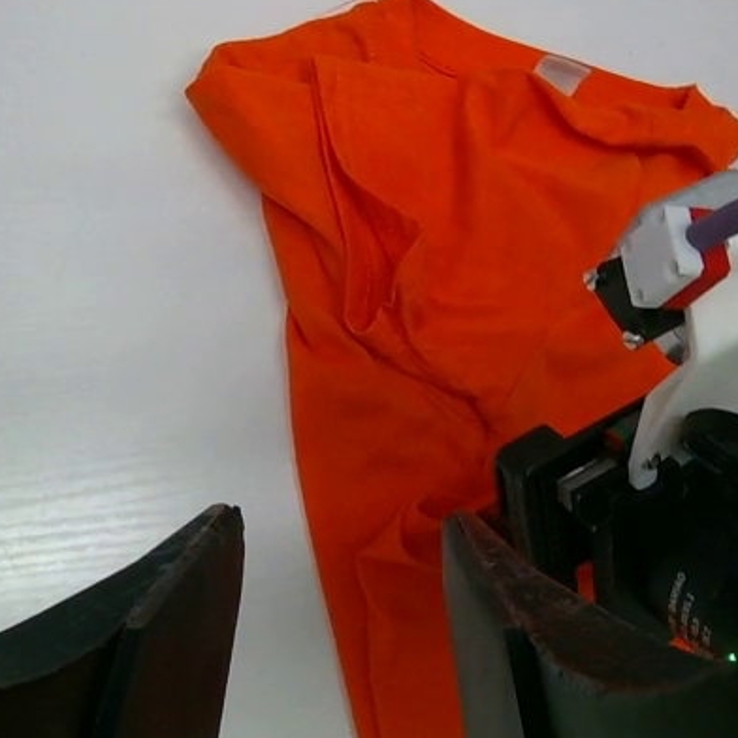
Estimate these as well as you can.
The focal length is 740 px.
How far sideways must you move the gripper to be aligned with the orange t-shirt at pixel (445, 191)? Tell me briefly.
Answer:
4.1 centimetres to the right, roughly.
How much does the wrist need to advance for the fingertips to be even with the orange t-shirt? Tell me briefly.
Answer:
23.1 centimetres or so.
